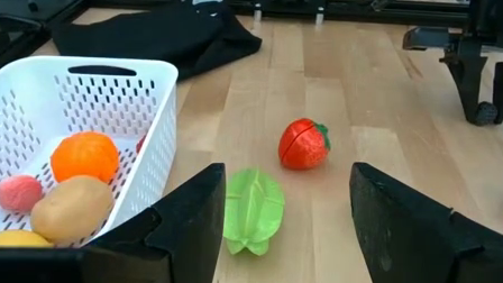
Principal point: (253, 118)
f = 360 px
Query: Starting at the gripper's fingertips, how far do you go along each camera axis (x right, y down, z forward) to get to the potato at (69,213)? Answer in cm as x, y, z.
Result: [-13.3, 4.5, 13.1]
